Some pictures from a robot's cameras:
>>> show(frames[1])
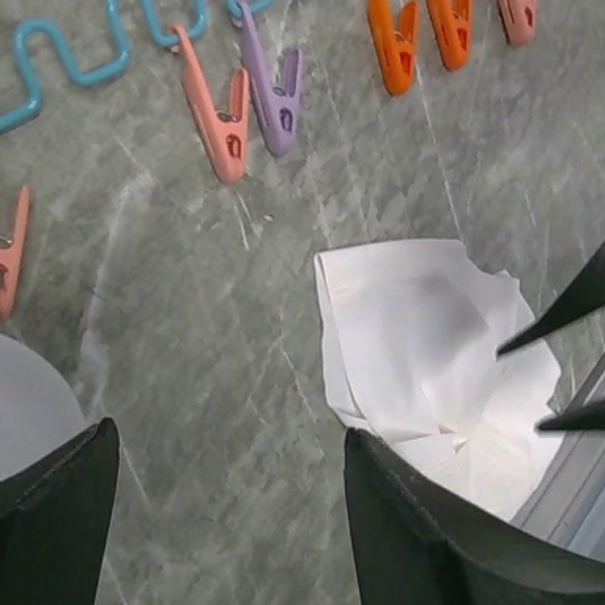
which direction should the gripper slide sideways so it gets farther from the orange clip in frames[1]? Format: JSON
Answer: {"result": "left"}
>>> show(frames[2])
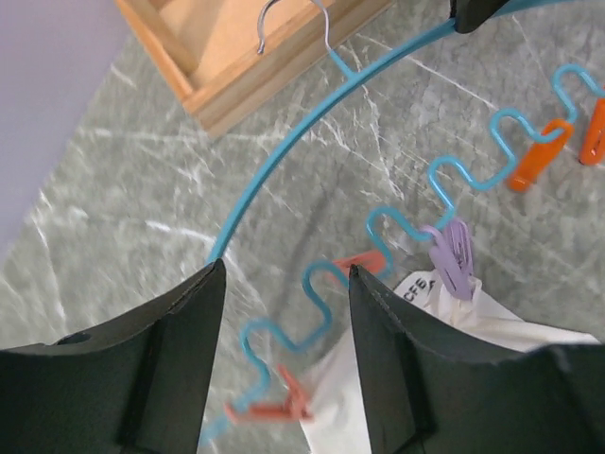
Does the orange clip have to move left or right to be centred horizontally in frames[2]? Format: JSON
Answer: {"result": "left"}
